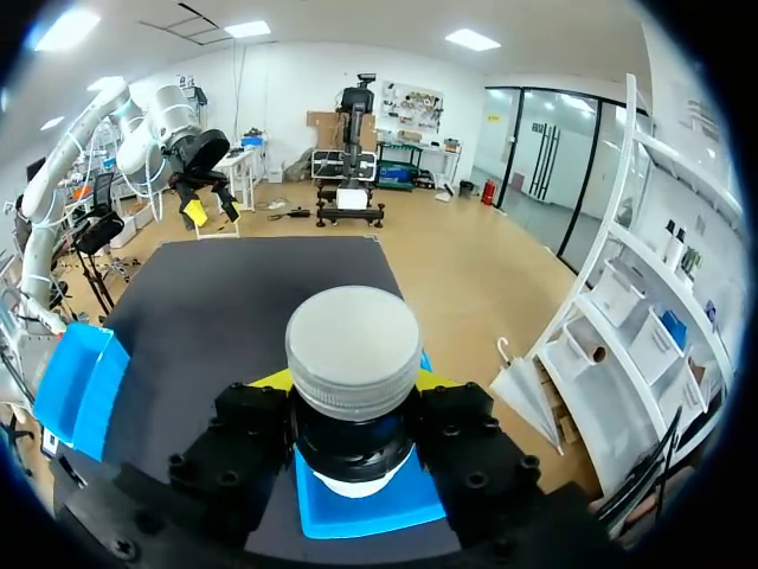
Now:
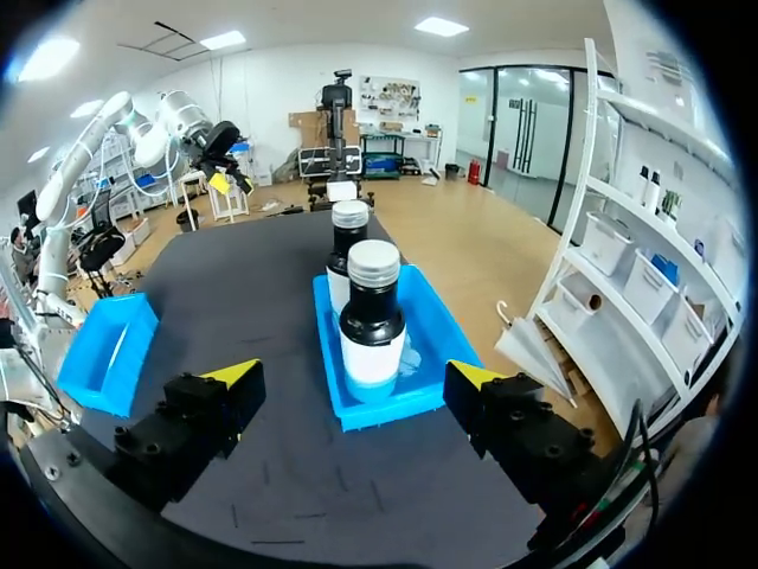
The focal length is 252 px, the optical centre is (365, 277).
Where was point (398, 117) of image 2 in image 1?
[418, 128]
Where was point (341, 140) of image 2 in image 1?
[357, 146]
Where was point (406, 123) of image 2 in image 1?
[426, 135]
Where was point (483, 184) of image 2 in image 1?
[497, 205]
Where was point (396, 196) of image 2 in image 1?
[407, 208]
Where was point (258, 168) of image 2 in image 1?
[270, 164]
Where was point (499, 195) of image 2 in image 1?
[511, 218]
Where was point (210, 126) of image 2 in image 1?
[197, 132]
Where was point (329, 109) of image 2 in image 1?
[348, 112]
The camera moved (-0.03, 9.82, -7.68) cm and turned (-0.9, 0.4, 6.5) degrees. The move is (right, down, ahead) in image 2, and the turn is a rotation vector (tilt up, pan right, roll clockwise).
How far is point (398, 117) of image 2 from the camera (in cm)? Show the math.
Same point in image 1: (418, 128)
Lens distortion: too large to triangulate
Depth by eye ~ 377.5 cm
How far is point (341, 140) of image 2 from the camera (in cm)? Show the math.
Same point in image 1: (357, 146)
Lens distortion: too large to triangulate
Depth by eye ~ 227.9 cm
